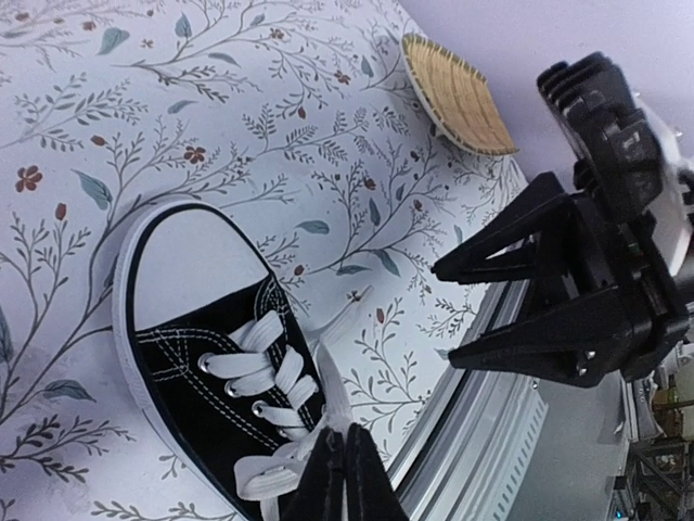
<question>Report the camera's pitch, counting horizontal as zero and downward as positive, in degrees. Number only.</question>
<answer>49</answer>
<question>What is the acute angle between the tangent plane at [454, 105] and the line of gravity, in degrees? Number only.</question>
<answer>82</answer>
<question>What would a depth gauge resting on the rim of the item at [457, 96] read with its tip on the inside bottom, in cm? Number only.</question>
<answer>2.9</answer>
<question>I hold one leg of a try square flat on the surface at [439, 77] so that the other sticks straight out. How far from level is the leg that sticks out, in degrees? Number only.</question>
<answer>68</answer>
